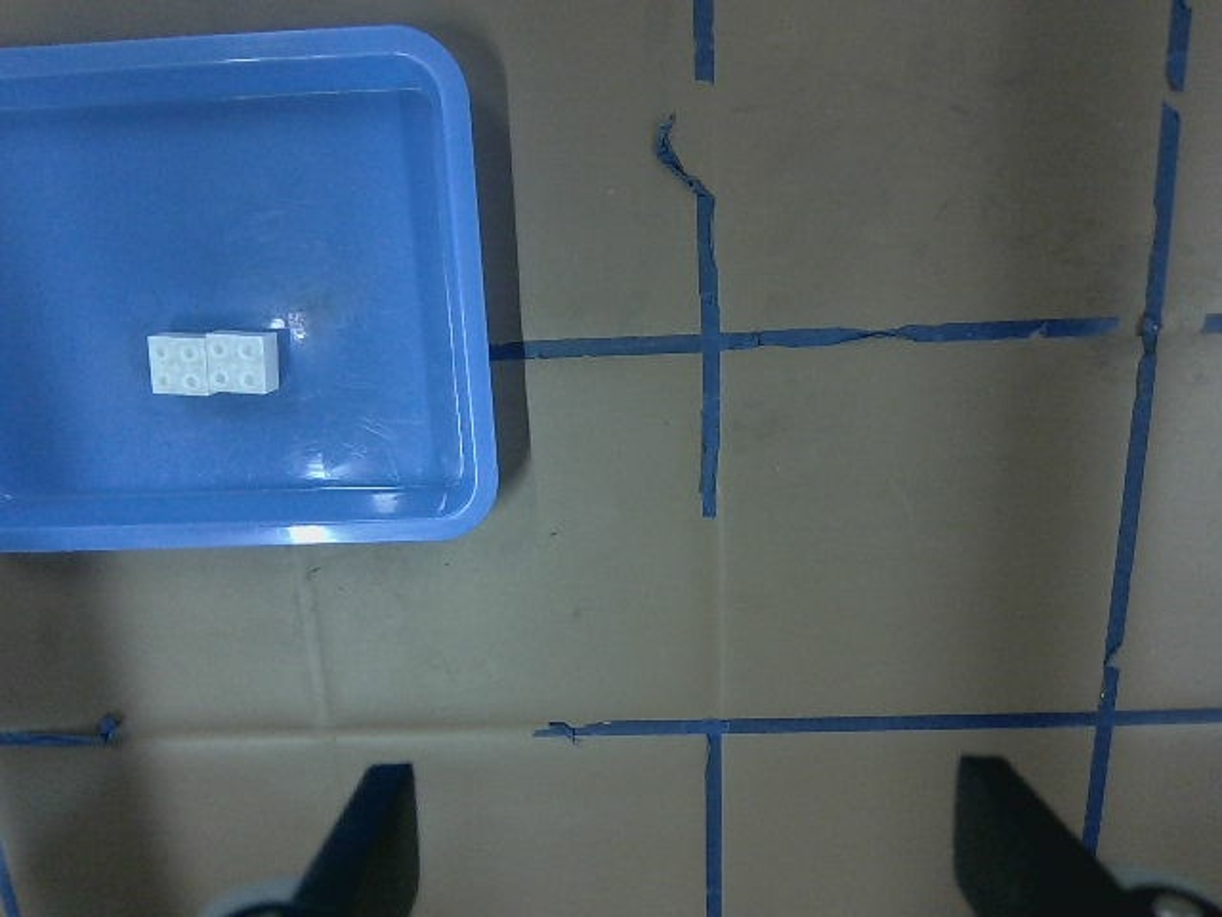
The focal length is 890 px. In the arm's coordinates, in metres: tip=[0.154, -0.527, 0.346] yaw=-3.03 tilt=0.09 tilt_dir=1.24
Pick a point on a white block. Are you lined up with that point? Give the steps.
White block: at (176, 354)
Spot straight below the gripper: (661, 438)
Offset right in the image: about -0.264 m
Offset up in the image: about 0.056 m
Image right, in the arm's axes = (cos(yaw), sin(yaw)) = (cos(-3.03), sin(-3.03)) = (-0.994, -0.111)
Image up, in the arm's axes = (-sin(yaw), cos(yaw)) = (0.111, -0.994)
Move = offset right * image right + offset up * image up = -0.264 * (-0.994, -0.111) + 0.056 * (0.111, -0.994) = (0.269, -0.026) m
New position = tip + move = (0.154, -0.527) + (0.269, -0.026) = (0.423, -0.553) m
Distance to move = sqrt(0.269^2 + (-0.026)^2) = 0.270 m
Lined up (within 0.02 m)? 0.270 >= 0.02, so no
